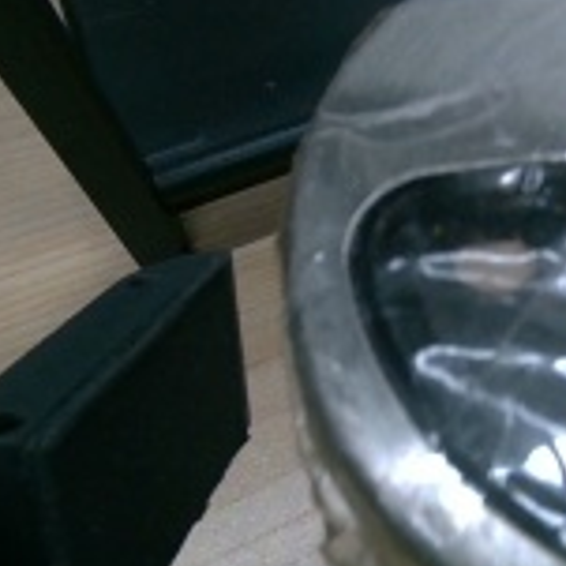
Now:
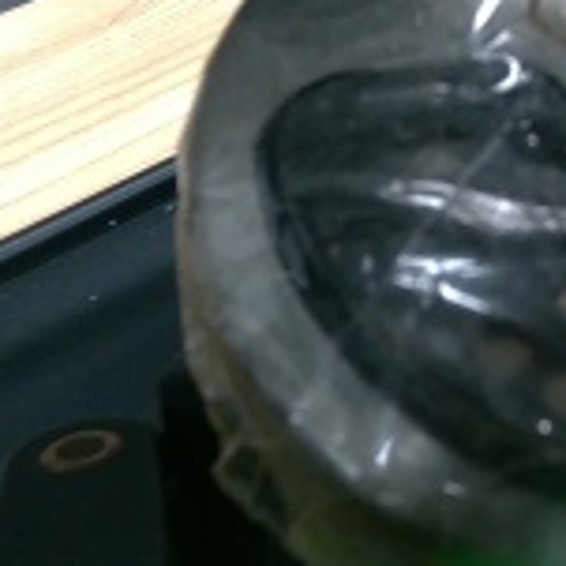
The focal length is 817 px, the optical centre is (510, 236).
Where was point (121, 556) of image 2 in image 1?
on the gripper
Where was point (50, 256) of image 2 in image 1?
out of view
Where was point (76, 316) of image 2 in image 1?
out of view
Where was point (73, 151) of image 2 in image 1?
out of view
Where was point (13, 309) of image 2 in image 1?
out of view
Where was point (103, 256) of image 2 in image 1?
out of view
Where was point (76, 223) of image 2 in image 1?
out of view
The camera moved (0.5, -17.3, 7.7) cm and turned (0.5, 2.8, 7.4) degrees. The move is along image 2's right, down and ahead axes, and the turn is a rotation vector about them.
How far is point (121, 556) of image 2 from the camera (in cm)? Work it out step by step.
Same point in image 1: it moves with the camera, so can't triangulate
Depth by eye ≈ 6.2 cm
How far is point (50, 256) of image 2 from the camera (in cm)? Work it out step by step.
Same point in image 1: out of view, so can't triangulate
Depth by eye ≈ 19.5 cm
